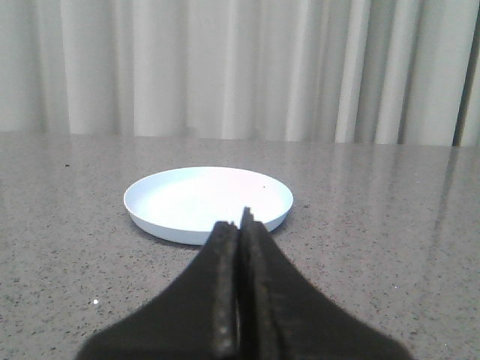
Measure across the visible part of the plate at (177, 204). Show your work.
True size ≈ 17.3 cm
Edges: (124, 205), (291, 205)
Size in the image = 291 - 124 = 167 px
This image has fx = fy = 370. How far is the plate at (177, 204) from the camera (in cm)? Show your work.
Depth = focal length × true size / size in the image = 370 × 17.3 / 167 = 38.3 cm
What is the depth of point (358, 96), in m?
0.745
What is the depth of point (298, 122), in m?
0.753
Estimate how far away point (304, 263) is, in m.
0.318
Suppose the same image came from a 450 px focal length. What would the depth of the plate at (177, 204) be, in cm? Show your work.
Depth = focal length × true size / size in the image = 450 × 17.3 / 167 = 46.6 cm
